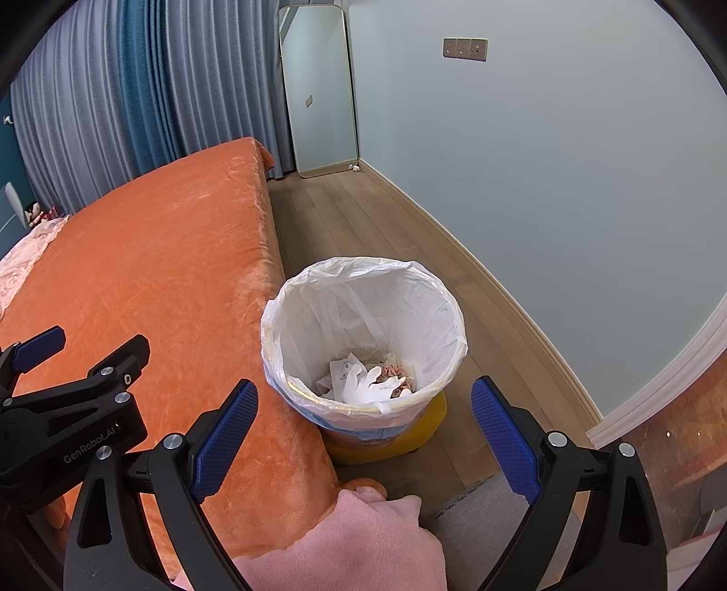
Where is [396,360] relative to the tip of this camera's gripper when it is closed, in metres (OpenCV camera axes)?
(0.058, 0.067, 0.387)

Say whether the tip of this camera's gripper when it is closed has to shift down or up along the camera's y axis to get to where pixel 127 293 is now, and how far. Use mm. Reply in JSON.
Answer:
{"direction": "up", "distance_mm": 61}

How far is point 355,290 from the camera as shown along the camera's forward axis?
0.445 metres

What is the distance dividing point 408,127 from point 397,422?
4.742ft

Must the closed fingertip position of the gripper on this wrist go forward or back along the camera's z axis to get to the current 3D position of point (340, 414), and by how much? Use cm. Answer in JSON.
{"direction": "forward", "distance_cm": 13.1}

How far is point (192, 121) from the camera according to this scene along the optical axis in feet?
4.504

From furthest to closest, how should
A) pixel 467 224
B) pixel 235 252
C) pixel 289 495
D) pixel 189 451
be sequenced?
pixel 467 224, pixel 235 252, pixel 289 495, pixel 189 451

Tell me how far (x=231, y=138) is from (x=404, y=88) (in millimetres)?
1253

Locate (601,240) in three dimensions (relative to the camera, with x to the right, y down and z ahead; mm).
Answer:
(641, -176, 548)

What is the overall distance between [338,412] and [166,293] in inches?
16.10

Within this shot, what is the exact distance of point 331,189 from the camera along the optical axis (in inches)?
70.53

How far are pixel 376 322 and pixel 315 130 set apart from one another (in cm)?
192.2

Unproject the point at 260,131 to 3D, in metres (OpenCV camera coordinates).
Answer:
(-0.750, -1.246, 1.638)

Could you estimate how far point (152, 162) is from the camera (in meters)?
1.419

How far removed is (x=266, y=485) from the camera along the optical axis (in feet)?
0.773

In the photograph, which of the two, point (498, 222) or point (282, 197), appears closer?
point (498, 222)

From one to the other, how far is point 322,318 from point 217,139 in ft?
6.288

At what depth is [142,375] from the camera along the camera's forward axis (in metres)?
0.314

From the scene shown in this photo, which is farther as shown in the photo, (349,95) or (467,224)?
(349,95)

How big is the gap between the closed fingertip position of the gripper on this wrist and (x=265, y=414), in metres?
0.219

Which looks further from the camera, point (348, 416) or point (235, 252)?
point (235, 252)

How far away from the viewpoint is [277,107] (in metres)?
1.577

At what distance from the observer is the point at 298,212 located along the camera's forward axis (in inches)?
62.20

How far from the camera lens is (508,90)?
621 millimetres

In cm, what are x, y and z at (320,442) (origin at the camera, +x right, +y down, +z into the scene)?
(-5.8, 17.8, 33.2)

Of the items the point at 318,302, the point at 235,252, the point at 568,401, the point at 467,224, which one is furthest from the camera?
the point at 467,224

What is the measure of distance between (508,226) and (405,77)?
94.6cm
